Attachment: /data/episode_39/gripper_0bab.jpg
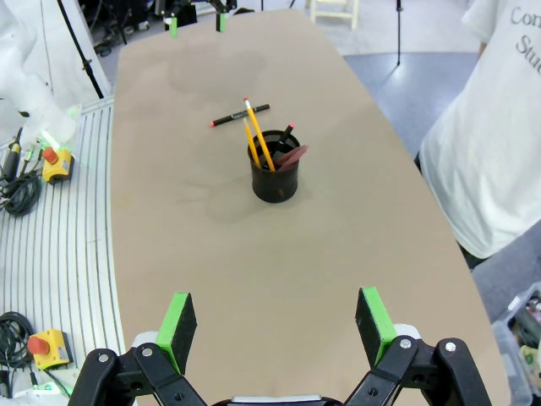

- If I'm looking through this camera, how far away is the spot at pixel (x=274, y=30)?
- 31.4 inches
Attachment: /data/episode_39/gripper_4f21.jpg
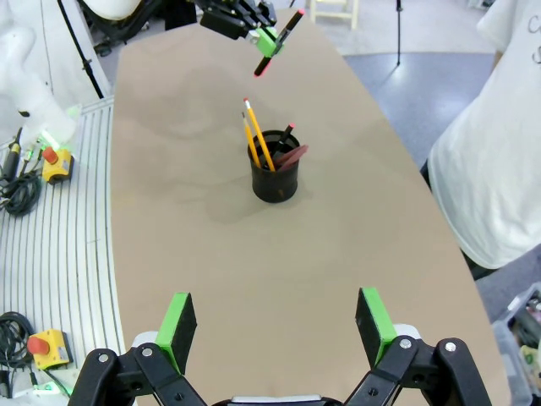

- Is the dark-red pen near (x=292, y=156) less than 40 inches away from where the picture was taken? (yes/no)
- yes
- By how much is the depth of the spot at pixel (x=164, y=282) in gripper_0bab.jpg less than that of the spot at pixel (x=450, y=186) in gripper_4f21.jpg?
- 5.0 inches
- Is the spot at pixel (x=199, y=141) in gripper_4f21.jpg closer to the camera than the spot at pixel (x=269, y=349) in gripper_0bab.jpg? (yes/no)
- no
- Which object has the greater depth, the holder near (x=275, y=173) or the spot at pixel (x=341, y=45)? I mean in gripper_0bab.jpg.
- the spot at pixel (x=341, y=45)
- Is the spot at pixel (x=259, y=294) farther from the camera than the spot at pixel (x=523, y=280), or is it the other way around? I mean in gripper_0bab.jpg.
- the spot at pixel (x=523, y=280)
